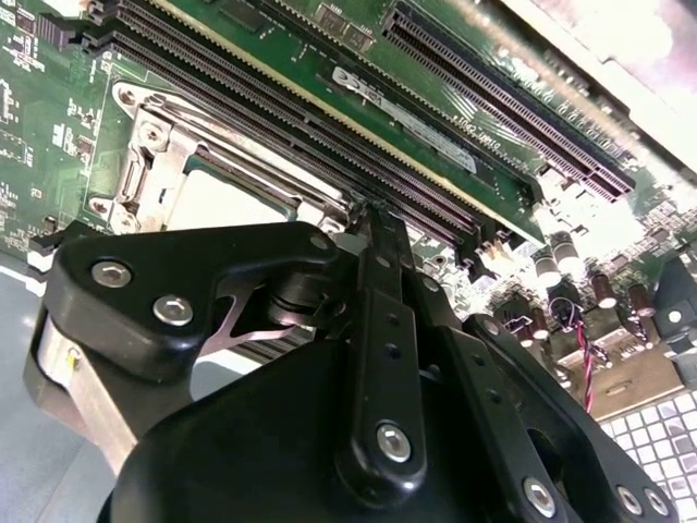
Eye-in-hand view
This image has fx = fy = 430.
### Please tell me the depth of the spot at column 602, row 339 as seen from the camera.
The distance between the lens and the spot at column 602, row 339 is 17.1 cm.

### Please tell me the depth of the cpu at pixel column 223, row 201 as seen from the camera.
The distance between the lens and the cpu at pixel column 223, row 201 is 15.7 cm.

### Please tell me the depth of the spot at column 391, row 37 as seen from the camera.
The distance between the lens and the spot at column 391, row 37 is 11.0 cm.

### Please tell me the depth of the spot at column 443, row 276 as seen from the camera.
The distance between the lens and the spot at column 443, row 276 is 18.0 cm.

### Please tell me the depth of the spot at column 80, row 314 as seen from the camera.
The distance between the lens and the spot at column 80, row 314 is 7.0 cm.

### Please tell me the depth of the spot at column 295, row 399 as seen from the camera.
The distance between the lens and the spot at column 295, row 399 is 7.2 cm.

